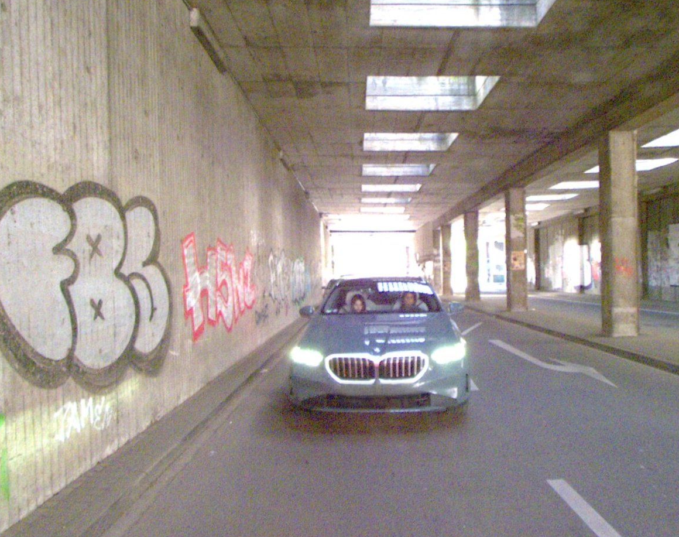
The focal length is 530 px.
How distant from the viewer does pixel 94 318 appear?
172 inches

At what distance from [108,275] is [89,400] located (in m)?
1.03

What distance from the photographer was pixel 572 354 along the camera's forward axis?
32.4 feet

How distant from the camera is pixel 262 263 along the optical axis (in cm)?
1183

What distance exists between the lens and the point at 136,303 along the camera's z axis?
5.16 m

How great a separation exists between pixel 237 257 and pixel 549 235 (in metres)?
32.3

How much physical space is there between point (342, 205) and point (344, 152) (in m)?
11.8

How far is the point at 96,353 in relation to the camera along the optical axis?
4.36m

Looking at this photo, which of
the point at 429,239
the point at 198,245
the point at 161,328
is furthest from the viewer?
the point at 429,239

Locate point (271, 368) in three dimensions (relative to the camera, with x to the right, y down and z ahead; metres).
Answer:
(-1.24, 1.84, 9.81)

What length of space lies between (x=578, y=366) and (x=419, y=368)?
4.91 metres

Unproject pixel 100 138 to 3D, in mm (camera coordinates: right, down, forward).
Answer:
(-1959, -1067, 4516)

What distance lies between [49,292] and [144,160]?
213 centimetres

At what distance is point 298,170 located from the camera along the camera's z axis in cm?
1715

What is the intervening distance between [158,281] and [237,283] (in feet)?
12.2

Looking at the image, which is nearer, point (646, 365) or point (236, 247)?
point (646, 365)

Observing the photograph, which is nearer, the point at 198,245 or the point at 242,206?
the point at 198,245

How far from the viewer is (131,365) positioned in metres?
5.00

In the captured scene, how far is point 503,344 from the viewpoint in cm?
1153

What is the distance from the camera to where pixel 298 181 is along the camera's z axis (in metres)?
19.1

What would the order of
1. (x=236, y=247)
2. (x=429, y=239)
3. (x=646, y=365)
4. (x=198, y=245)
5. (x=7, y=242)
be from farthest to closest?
(x=429, y=239) → (x=236, y=247) → (x=646, y=365) → (x=198, y=245) → (x=7, y=242)

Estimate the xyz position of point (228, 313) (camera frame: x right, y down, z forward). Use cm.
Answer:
(-179, 73, 874)

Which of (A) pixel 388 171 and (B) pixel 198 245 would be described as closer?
(B) pixel 198 245
